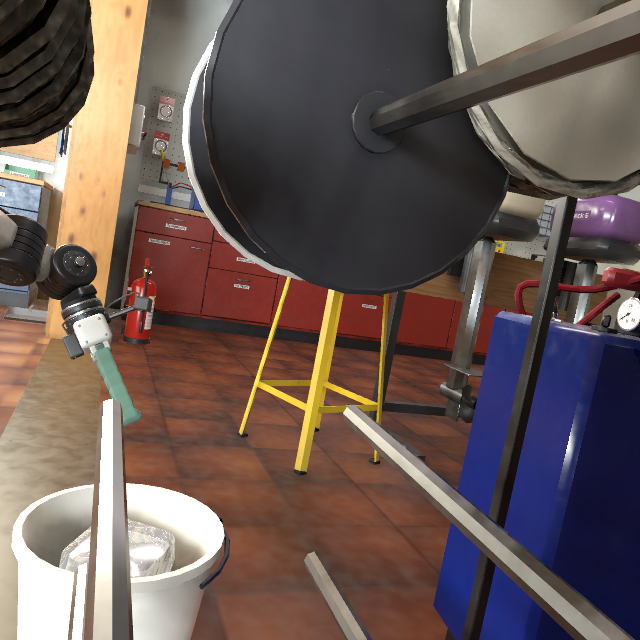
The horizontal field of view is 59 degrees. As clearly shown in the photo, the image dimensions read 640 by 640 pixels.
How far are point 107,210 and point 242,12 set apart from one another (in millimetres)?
2961

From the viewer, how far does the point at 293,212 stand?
460mm

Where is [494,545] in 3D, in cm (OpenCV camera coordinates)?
(11.7, 15.1, 38.1)

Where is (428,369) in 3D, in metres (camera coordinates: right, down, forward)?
(0.855, 0.390, 4.489)

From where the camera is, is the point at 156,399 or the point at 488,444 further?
the point at 156,399

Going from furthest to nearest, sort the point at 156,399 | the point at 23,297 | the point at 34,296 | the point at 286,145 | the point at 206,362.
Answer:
the point at 34,296, the point at 23,297, the point at 206,362, the point at 156,399, the point at 286,145

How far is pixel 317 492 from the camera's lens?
1.71 meters

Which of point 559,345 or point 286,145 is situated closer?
point 286,145

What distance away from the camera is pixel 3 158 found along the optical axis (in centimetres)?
420.5

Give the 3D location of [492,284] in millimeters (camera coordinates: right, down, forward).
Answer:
(765, -158, 2527)

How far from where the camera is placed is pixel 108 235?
3162 mm

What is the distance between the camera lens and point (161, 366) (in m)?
2.95

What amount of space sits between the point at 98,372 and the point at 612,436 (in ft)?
7.54

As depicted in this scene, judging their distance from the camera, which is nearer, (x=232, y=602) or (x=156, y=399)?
(x=232, y=602)

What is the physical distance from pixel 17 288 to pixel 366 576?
343.2 cm

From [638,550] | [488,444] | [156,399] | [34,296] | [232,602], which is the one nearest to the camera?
[638,550]

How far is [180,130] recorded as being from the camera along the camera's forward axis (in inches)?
181.03

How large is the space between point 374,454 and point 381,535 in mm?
582

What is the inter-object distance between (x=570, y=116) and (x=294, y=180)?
25.3 cm

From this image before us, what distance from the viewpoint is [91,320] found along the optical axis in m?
0.88

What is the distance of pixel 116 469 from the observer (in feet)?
1.36

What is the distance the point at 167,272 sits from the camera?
416.6cm

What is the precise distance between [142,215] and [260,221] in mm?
3850
